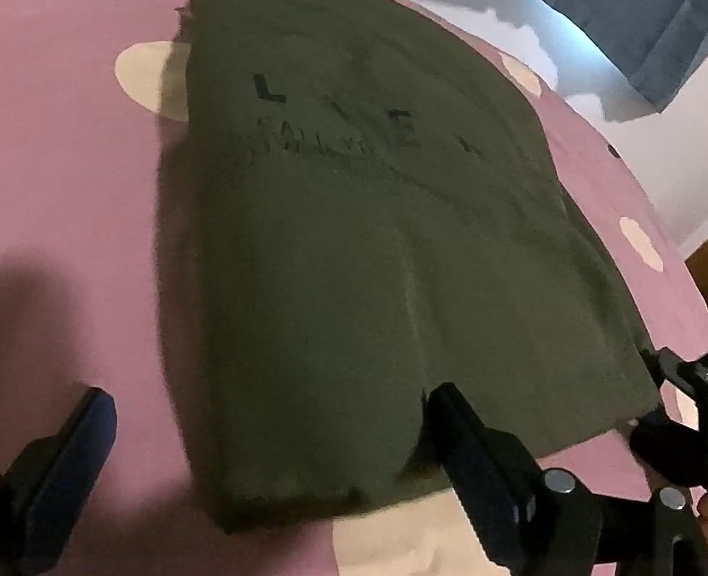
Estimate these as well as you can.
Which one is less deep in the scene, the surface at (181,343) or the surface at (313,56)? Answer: surface at (181,343)
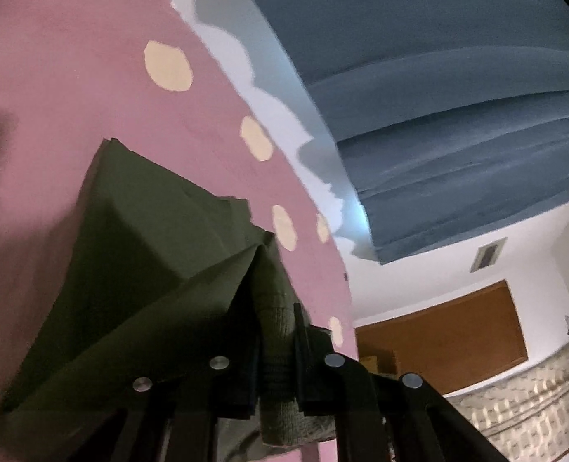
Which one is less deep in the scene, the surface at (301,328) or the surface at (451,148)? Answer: surface at (301,328)
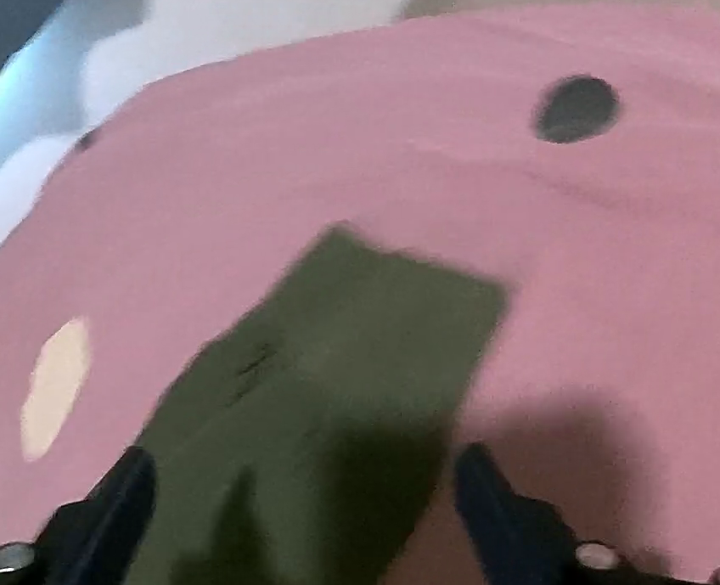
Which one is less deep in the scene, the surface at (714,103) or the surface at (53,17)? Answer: surface at (714,103)
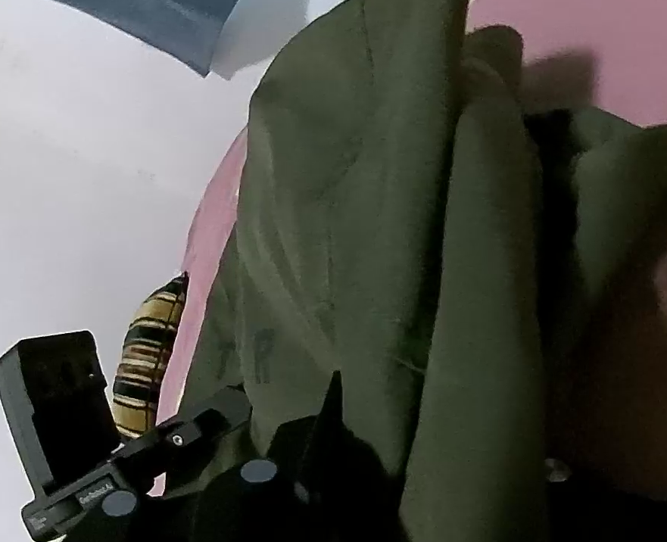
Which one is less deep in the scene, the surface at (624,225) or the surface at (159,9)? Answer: surface at (624,225)
